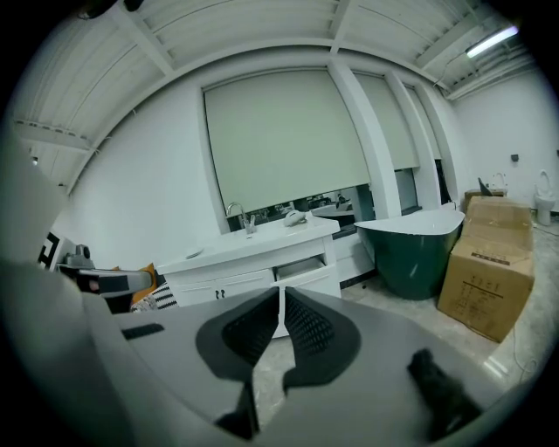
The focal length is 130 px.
Input: What's the depth of the point at (260, 253) in this frame (mm)? Use a full sentence.
Output: The point at (260, 253) lies at roughly 625 millimeters from the camera.
Input: How far is the point at (199, 201) from me, looking through this camera (mm)? Use a full sentence.
Output: The distance from the camera to the point at (199, 201) is 1041 millimeters.
Input: Is it the case that the point at (390, 209) lies farther from the camera than the point at (400, 247)?
Output: yes
Input: From this vantage point, how far off is the point at (189, 209) (mm)? Use a full sentence.
Output: The point at (189, 209) appears at a camera distance of 1044 millimeters.
Input: Between the point at (390, 209) and the point at (384, 180), what's the distance (mm)? Use a full sentence.
Output: In the real scene, the point at (390, 209) and the point at (384, 180) are separated by 315 millimeters, point to point.
Input: Looking at this photo, what's the depth of the point at (177, 190) (mm)? Use a full sentence.
Output: The camera sees the point at (177, 190) at a depth of 1022 millimeters.
Input: Camera distance of the point at (384, 180) (mm)? Use a full sentence.
Output: The camera sees the point at (384, 180) at a depth of 1106 millimeters.
